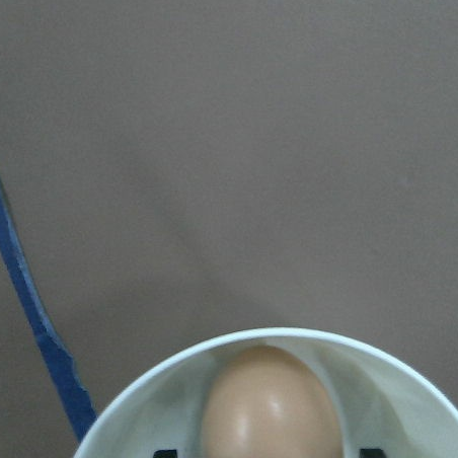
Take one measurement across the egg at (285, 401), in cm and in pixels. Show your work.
Physical size ≈ 4.2 cm
Edges: (206, 401), (331, 401)
Apparent size = 331 − 206 = 125 px
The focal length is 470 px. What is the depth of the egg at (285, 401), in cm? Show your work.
Depth = focal length × physical size / apparent size = 470 × 4.2 / 125 = 15.8 cm
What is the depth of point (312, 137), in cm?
17.5
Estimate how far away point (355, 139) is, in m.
0.175
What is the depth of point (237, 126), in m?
0.174
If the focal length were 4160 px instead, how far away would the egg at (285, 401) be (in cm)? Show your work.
Depth = focal length × physical size / apparent size = 4160 × 4.2 / 125 = 139.8 cm
